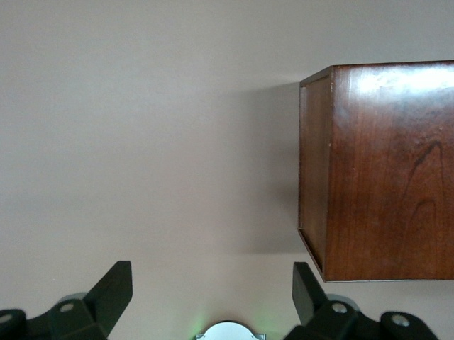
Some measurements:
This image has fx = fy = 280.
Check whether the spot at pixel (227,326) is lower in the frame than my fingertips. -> Yep.
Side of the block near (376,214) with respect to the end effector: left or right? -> It's right for the block near (376,214).
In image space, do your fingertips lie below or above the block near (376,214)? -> The fingertips appear below the block near (376,214) in the photo.
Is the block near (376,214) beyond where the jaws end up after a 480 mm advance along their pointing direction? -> Nope.
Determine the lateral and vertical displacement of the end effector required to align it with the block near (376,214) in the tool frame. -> Move 241 mm right and 26 mm down.
